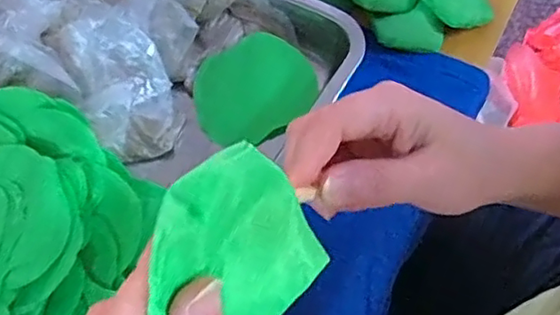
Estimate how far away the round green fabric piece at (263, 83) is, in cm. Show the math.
Opposite edges: (199, 126), (311, 62)
Physical size ≈ 9.4 cm
Apparent size = √((311 − 199)² + (126 − 62)²) = 129 px
Focal length ≈ 610 px
Depth = focal length × physical size ÷ apparent size = 610 × 9.4 ÷ 129 = 44.4 cm
